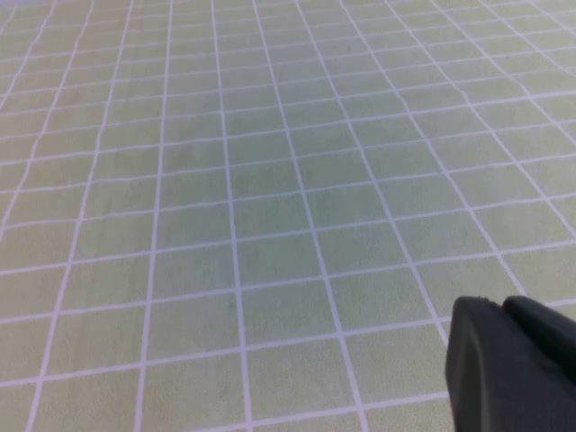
Q: What distance separates the surface at (222,13) from the camera, in inches? Tell me briefly.
A: The camera is 24.0 in from the surface at (222,13).
Q: Of the surface at (533,283) and the surface at (77,163), which sits deeper in the scene? Tell me briefly.
A: My answer is the surface at (77,163).
Q: Who is nearer to the camera, the surface at (356,229) or the surface at (559,124)? Tell me briefly.
A: Going with the surface at (356,229).
